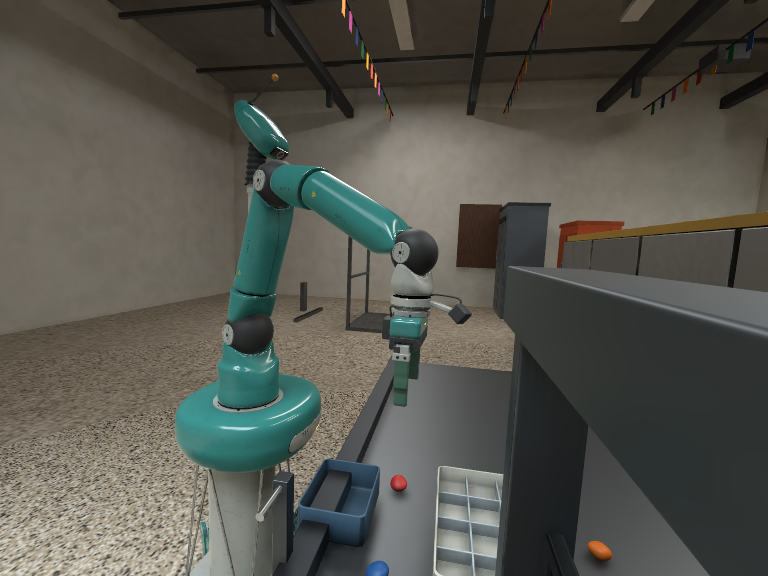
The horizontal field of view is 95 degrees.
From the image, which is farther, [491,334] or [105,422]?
[491,334]

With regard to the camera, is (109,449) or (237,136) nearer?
(109,449)

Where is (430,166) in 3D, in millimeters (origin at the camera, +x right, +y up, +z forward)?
(1046, 2732, 7927)

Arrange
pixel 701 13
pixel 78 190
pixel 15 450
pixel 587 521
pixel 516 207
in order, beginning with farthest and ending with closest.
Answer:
pixel 516 207
pixel 78 190
pixel 701 13
pixel 15 450
pixel 587 521

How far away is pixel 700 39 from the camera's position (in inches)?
227.16

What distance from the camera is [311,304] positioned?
752.4 centimetres

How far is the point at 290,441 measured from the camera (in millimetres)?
854

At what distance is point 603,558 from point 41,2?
24.397 feet

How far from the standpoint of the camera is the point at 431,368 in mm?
1245

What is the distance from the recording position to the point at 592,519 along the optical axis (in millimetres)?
559

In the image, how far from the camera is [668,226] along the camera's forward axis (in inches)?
87.02

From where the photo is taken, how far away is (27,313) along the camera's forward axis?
15.096 ft

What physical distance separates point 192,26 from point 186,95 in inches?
56.86

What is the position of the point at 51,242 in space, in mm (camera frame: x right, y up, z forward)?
(-4556, 623, 4830)

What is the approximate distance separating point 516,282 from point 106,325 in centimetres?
630.2

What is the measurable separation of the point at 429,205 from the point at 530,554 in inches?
319.16

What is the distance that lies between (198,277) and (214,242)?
95.5 centimetres

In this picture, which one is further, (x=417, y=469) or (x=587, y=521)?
(x=417, y=469)

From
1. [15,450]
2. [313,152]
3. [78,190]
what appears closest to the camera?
[15,450]

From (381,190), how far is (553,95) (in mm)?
4078

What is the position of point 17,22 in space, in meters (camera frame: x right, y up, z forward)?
(-4.490, 3.252, 4.318)

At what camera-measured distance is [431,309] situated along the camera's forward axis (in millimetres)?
7498

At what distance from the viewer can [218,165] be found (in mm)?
8174
